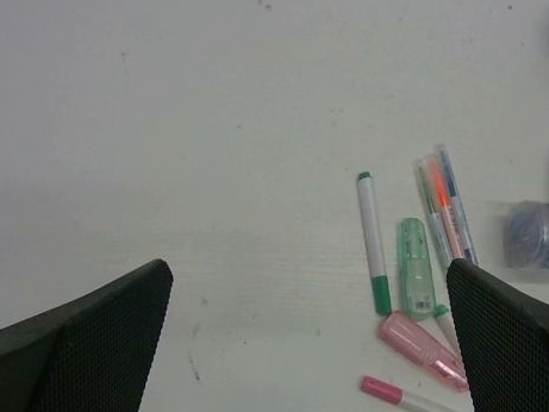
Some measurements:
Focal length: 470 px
side shift to align with the pens ... 0.046 meters to the right.
gripper advance needed to reach the pens ... 0.166 meters.
